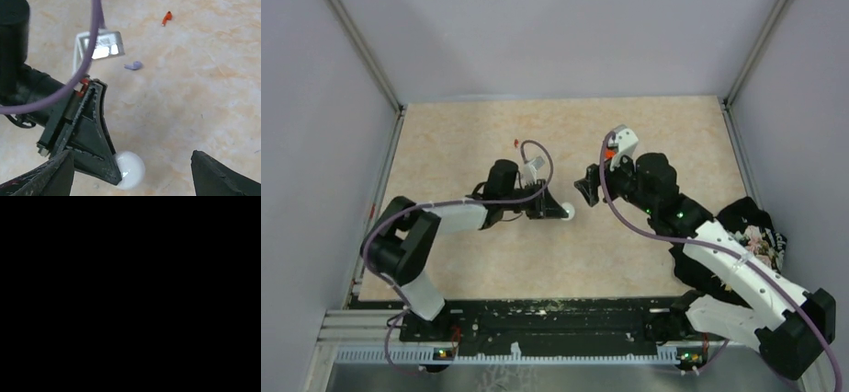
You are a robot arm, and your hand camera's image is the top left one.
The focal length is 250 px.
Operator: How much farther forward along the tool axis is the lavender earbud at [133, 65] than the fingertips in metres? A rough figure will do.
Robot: 0.30 m
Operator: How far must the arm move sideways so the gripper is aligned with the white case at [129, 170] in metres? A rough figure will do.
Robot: 0.01 m to the left
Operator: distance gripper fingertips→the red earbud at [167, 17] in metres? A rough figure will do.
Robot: 0.43 m
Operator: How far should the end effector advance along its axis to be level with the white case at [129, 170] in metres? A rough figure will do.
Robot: 0.07 m
